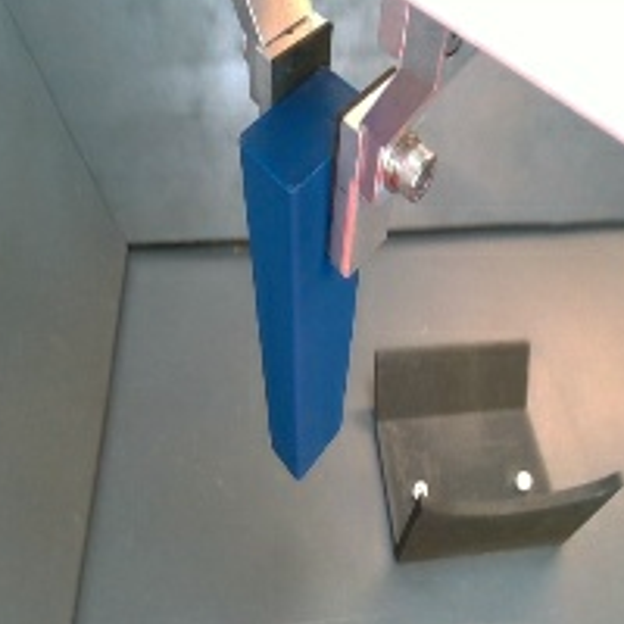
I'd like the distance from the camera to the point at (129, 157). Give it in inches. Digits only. 17.0
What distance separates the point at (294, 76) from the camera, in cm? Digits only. 13.6
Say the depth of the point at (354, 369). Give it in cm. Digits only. 40.1
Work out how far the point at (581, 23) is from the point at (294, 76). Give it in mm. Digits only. 84
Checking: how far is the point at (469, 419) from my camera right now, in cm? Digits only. 37.7
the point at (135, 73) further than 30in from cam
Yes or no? no
